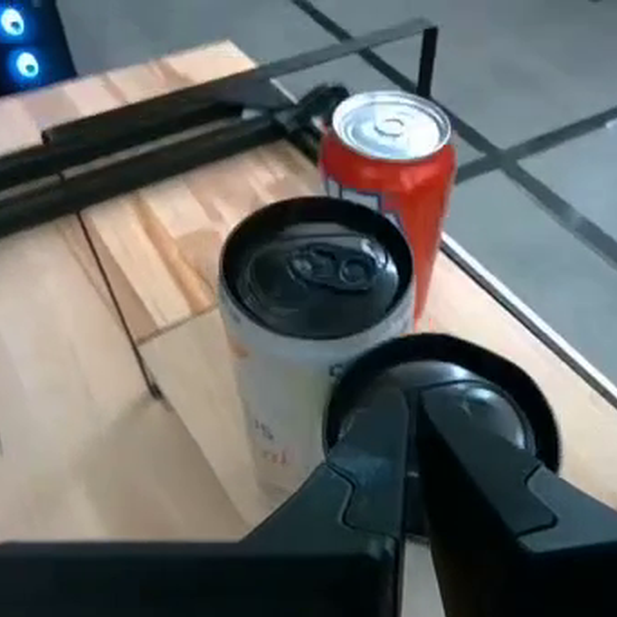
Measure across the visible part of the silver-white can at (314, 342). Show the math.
Physical span ≈ 5.2 cm
Edge pixels: (233, 361), (412, 321)
Apparent span = √((412 − 233)² + (361 − 321)²) = 183 px
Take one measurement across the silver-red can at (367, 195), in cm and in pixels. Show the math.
Physical span ≈ 6.0 cm
Edge pixels: (325, 186), (445, 214)
Apparent span = √((445 − 325)² + (214 − 186)²) = 123 px
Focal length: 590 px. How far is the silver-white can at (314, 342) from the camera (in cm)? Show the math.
Depth = focal length × physical span ÷ apparent span = 590 × 5.2 ÷ 183 = 16.8 cm
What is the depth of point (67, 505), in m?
0.32
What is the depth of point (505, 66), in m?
2.33
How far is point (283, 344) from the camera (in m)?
0.15
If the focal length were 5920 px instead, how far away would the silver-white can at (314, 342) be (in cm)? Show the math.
Depth = focal length × physical span ÷ apparent span = 5920 × 5.2 ÷ 183 = 168.2 cm
